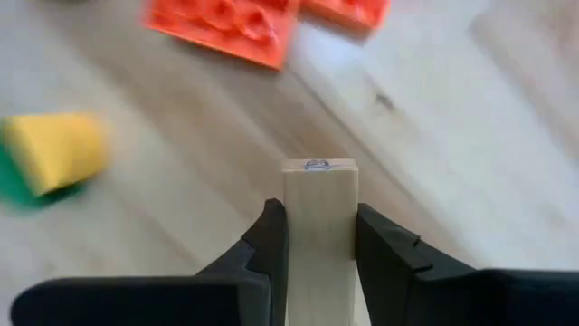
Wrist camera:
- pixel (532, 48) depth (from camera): 14.8 centimeters
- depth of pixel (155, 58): 15.8 centimeters
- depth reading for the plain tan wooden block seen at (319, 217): 9.5 centimeters
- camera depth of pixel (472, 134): 16.0 centimeters
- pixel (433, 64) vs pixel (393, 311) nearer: pixel (393, 311)
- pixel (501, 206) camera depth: 16.8 centimeters
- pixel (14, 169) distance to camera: 14.2 centimeters
